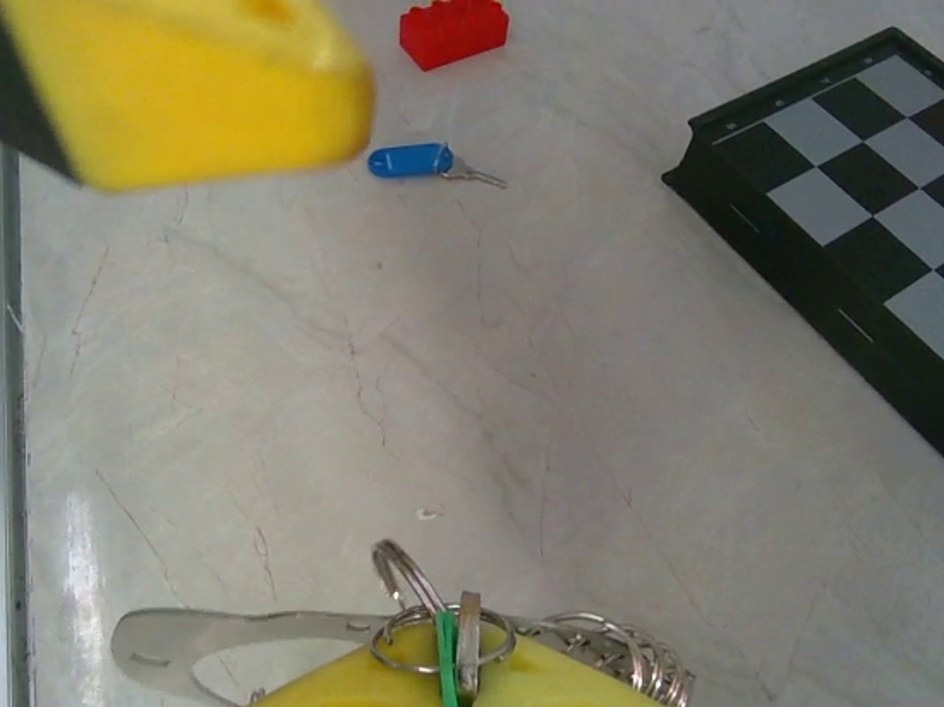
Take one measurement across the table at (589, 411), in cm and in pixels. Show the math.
True size ~ 41.9 cm
Endpoints: (26, 411), (895, 411)
Size in pixels = 895 - 26 = 869 px
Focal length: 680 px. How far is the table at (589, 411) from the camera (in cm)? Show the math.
Depth = focal length * true size / size in pixels = 680 * 41.9 / 869 = 32.8 cm
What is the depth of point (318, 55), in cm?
7.3
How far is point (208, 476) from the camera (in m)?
0.295
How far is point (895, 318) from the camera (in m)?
0.317
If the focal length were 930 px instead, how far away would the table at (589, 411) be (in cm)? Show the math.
Depth = focal length * true size / size in pixels = 930 * 41.9 / 869 = 44.8 cm
